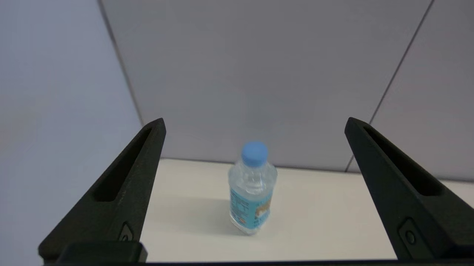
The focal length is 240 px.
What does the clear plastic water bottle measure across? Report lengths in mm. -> 59
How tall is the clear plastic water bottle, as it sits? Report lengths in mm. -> 176
